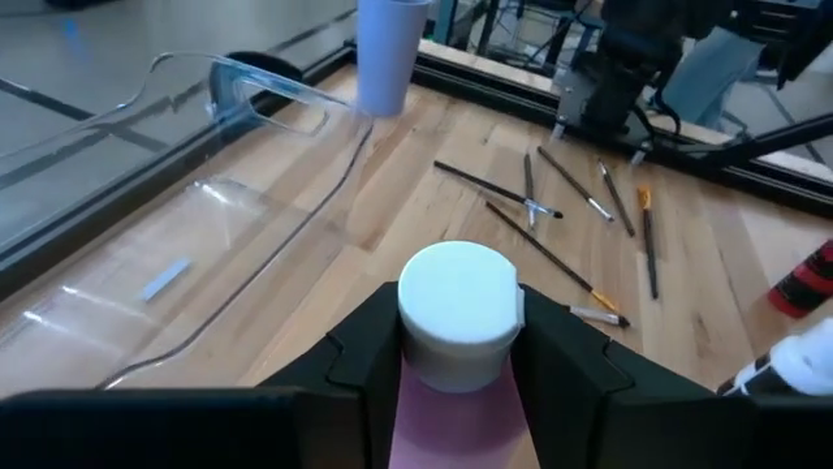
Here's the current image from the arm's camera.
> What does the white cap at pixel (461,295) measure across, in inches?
0.9in.
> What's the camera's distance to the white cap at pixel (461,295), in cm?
8.5cm.
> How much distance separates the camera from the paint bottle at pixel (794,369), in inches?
9.4in.
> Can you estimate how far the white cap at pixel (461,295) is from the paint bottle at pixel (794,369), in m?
0.266m.
